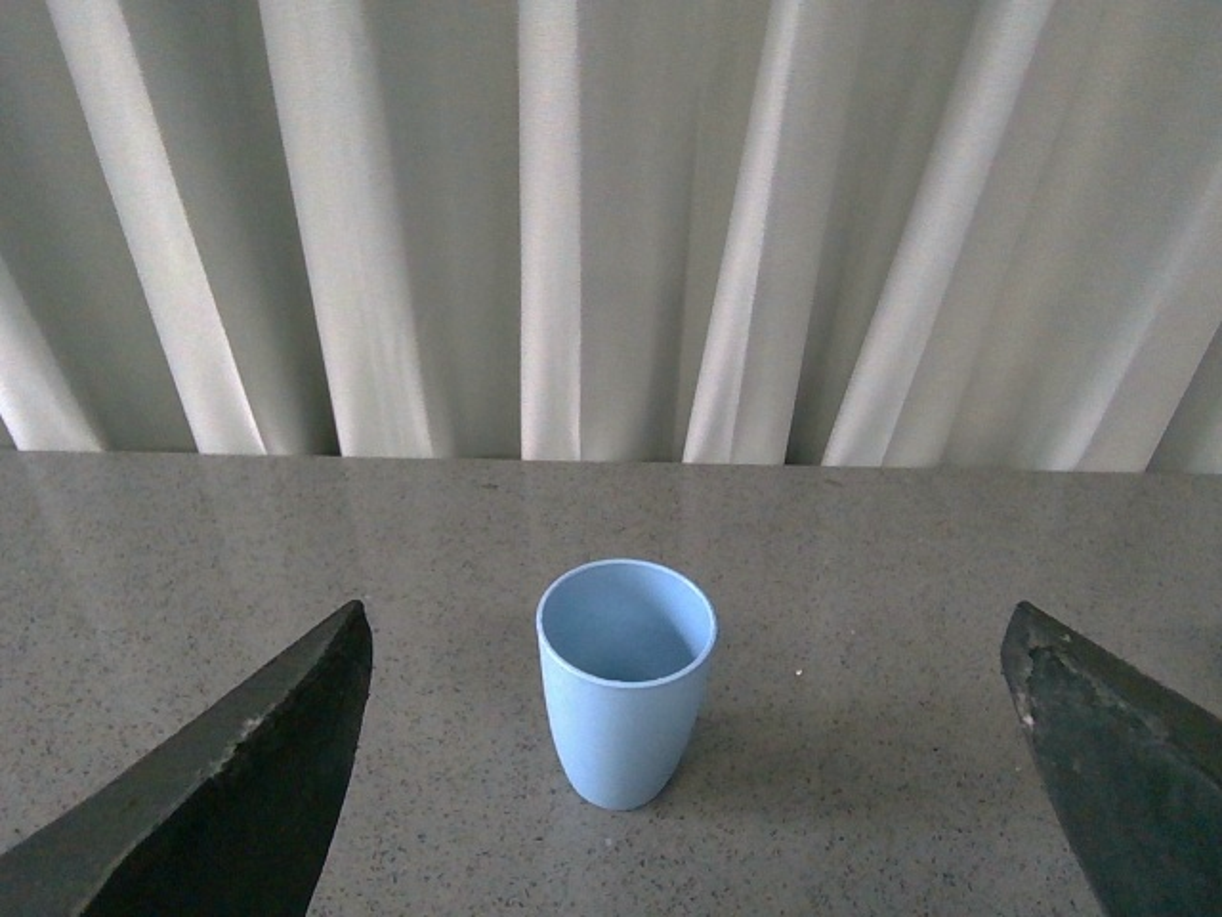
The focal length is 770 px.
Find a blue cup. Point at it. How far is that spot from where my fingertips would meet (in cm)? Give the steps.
Where the fingertips would meet: pixel (677, 630), depth ~ 10.2 cm
Blue cup: pixel (625, 629), depth ~ 38.8 cm
Forward = object depth - fingertip depth = 38.8 - 10.2 = 28.6 cm
Right of the fingertips ~ -0.1 cm
Down from the fingertips ~ 5.9 cm
Distance = sqrt(forward**2 + right**2 + down**2) = sqrt(28.6**2 + (-0.1)**2 + 5.9**2) = 29.2 cm
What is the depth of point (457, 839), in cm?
36.0
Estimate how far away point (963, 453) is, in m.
0.671
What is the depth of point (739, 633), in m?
0.483
